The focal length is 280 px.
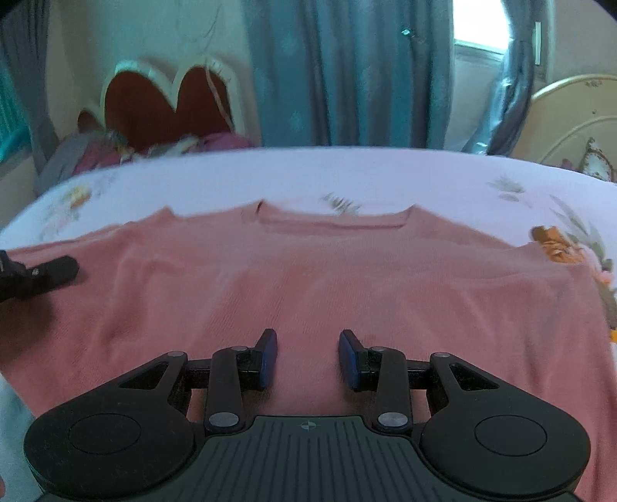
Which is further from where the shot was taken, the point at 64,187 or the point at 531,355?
the point at 64,187

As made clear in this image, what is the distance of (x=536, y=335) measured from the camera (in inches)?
6.39

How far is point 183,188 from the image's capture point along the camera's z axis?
1.318ft

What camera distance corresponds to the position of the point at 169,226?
11.51 inches

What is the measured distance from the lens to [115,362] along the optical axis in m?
0.149

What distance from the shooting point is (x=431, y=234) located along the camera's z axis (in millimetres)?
260

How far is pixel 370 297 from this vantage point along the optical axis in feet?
0.563

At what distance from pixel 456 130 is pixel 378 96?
0.376 m

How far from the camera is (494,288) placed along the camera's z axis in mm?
198

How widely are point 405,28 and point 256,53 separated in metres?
0.640

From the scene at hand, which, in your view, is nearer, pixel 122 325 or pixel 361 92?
pixel 122 325

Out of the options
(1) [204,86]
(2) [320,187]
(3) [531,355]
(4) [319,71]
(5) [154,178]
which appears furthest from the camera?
(1) [204,86]

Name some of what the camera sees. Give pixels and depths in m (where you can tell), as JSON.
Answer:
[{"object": "flowered bedsheet", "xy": [347, 173], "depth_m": 0.369}, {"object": "red scalloped headboard", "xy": [162, 104], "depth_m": 1.268}, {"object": "pink knit shirt", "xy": [328, 270], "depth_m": 0.192}, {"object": "cream headboard", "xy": [570, 112]}]

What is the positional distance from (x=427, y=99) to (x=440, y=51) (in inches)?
8.74

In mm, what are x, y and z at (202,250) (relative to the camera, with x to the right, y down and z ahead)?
(-90, -14, 240)

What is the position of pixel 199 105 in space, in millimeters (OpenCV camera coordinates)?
(-551, -830, 1245)

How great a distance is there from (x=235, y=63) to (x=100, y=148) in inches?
34.88

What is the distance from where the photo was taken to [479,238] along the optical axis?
0.819ft
